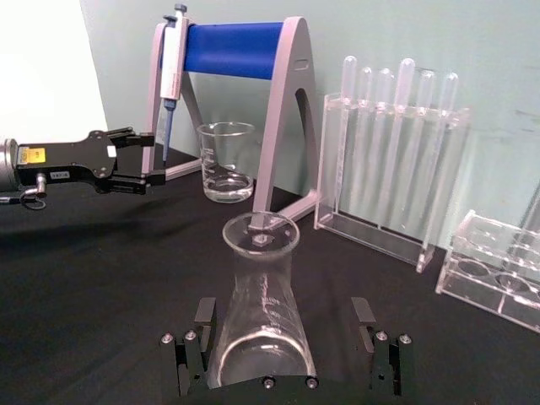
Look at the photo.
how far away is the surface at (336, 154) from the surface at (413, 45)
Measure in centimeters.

15.6 centimeters or so.

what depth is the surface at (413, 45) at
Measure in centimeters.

38.7 centimeters, roughly.

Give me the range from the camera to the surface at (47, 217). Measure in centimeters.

That's 50.3 centimeters.

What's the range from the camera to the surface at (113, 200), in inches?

The depth is 22.0 inches.

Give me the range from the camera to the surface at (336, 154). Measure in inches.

Depth: 17.6 inches.

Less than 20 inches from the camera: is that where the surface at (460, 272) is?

Yes

